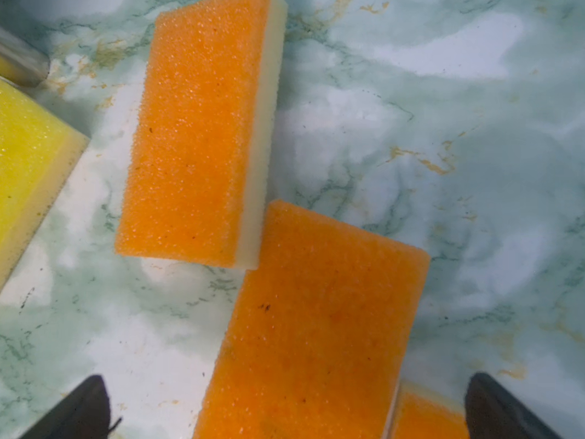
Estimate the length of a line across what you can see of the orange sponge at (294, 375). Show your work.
Physical size ≈ 6.6 cm
Opposite edges: (219, 352), (391, 405)
Size in the image = sqrt((391 - 219)^2 + (405 - 352)^2) = 180 px
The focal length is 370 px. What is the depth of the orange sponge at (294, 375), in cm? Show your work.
Depth = focal length * physical size / size in the image = 370 * 6.6 / 180 = 13.6 cm
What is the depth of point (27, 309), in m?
0.198
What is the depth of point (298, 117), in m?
0.183
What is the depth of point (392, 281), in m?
0.137
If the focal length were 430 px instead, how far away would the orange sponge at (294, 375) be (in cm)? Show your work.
Depth = focal length * physical size / size in the image = 430 * 6.6 / 180 = 15.8 cm
